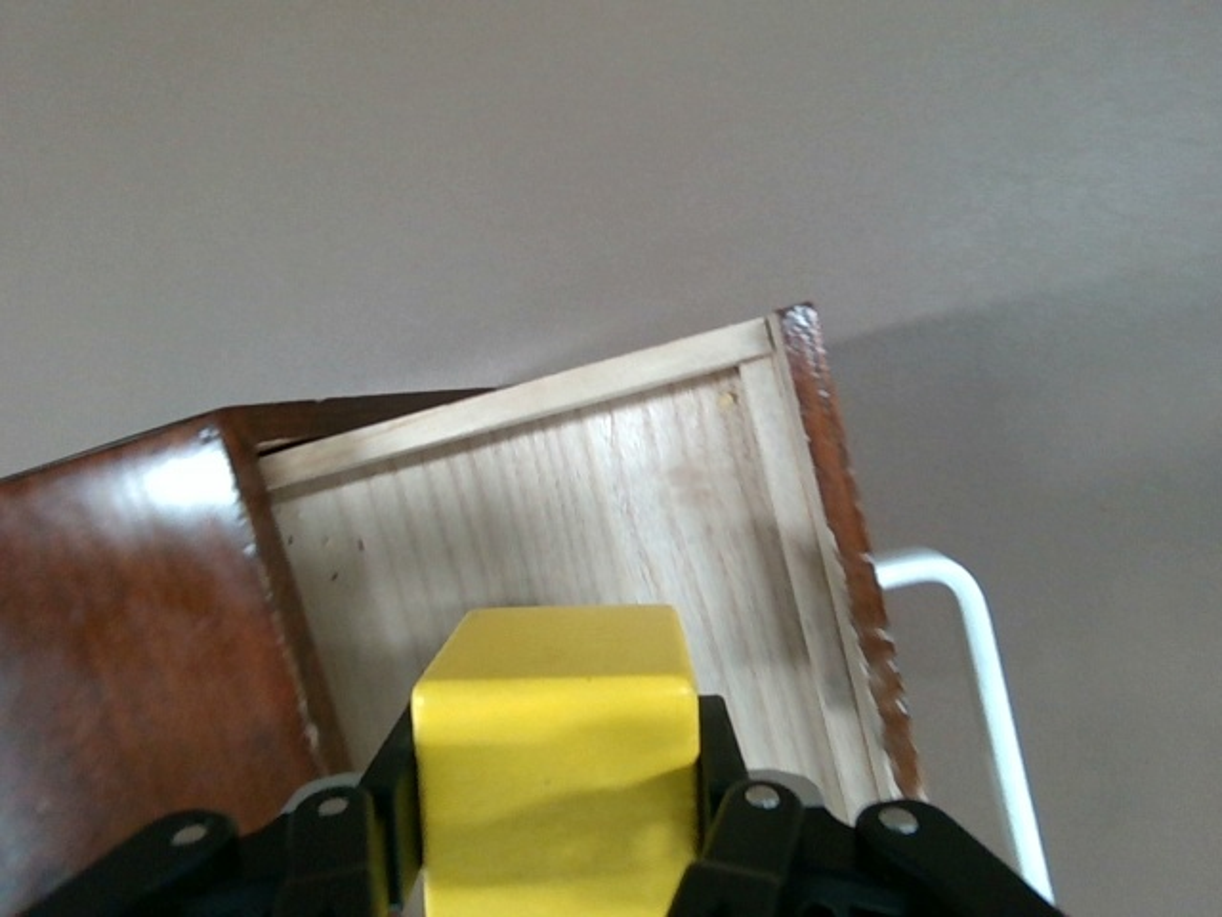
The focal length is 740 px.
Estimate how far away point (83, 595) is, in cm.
18.4
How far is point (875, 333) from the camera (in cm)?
35.0
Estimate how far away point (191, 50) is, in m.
0.40
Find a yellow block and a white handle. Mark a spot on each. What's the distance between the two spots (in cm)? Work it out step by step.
Yellow block: pixel (554, 715), depth ≈ 13.2 cm
White handle: pixel (919, 564), depth ≈ 21.9 cm
Gap in the image plane ≈ 10.2 cm
Depth gap = 21.9 - 13.2 = 8.7 cm
Straight-line distance = sqrt(gap in the image plane^2 + depth gap^2) = sqrt(10.2^2 + 8.7^2) = 13.4 cm
